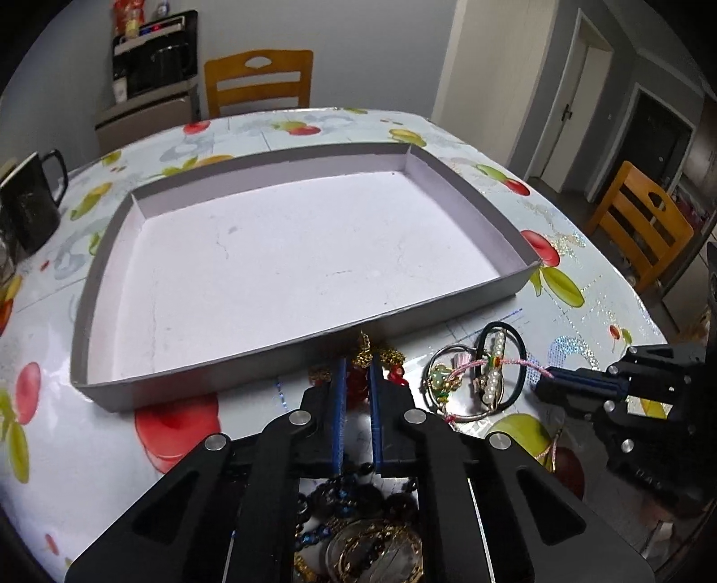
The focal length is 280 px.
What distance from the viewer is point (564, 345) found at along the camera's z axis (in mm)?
166

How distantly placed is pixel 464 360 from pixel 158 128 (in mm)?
1079

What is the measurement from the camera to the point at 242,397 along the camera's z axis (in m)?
0.124

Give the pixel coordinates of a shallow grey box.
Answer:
[466, 305]

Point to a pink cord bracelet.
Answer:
[515, 361]

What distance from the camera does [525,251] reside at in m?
0.175

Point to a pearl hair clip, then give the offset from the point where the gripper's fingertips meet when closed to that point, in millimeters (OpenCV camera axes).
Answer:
(490, 372), offset (74, 8, 8)

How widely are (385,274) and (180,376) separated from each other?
13.7 centimetres

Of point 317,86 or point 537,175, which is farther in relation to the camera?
point 537,175

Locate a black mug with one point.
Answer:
[32,202]

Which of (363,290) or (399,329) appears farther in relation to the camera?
(363,290)

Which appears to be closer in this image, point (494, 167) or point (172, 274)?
point (172, 274)

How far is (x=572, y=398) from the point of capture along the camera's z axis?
11.2 cm

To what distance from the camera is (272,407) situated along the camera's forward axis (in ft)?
0.404

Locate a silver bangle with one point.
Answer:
(437, 395)

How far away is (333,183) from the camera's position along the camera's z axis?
0.822 ft

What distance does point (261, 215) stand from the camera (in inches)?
8.28

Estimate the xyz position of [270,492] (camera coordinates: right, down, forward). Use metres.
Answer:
(-0.020, 0.045, 0.050)

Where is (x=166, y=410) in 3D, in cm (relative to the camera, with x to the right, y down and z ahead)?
(-10.1, 5.9, 11.0)

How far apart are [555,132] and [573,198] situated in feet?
2.987

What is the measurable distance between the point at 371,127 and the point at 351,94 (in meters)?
1.031

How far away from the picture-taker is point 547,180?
8.440 ft
